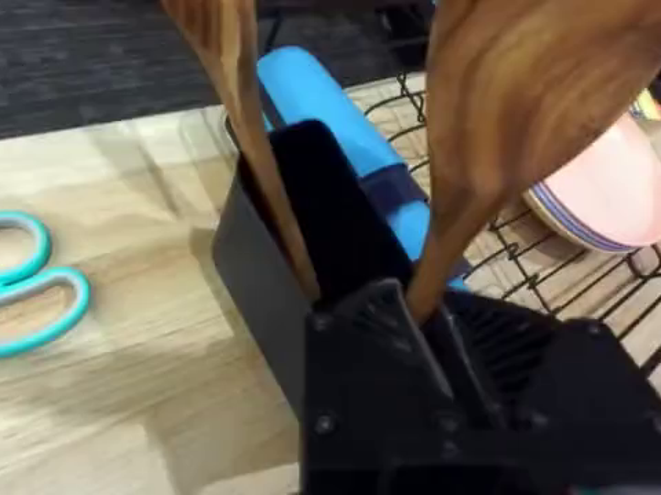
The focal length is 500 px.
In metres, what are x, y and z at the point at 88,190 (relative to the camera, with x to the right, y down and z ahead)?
(-0.148, -0.035, 0.299)

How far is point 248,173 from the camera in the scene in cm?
21.5

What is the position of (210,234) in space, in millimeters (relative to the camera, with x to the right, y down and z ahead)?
(-79, -8, 324)

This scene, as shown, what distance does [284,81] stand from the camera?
0.973 feet

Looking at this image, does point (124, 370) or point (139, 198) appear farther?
point (139, 198)

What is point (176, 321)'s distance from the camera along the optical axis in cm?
29.2

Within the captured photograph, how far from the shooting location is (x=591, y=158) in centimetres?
49.3

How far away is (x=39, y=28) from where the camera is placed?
4.409 feet

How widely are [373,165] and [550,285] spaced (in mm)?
248

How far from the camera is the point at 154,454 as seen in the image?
0.259 m

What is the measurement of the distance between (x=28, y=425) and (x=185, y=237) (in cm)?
13.4

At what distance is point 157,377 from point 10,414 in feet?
0.236

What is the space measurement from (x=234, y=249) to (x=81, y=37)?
57.40 inches

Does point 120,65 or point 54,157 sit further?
point 120,65

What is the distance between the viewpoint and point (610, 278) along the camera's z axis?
491 mm

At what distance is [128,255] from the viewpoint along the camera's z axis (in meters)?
0.295

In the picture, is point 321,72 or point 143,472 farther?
point 321,72
